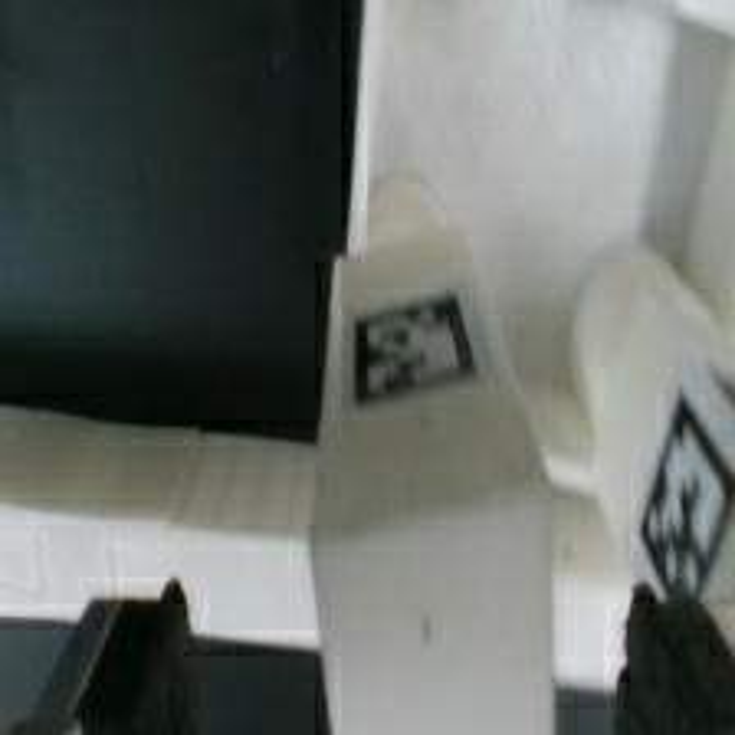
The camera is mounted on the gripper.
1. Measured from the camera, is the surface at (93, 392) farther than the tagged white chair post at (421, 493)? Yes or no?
yes
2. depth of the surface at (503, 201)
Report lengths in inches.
It's roughly 6.1 in from the lens.
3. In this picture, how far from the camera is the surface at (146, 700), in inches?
The camera is 2.8 in from the surface at (146, 700).
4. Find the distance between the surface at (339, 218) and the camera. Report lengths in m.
It's roughly 0.156 m from the lens.
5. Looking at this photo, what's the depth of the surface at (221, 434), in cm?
Close to 17.2 cm.
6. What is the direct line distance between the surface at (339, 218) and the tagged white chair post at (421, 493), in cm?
9.1 cm or so.
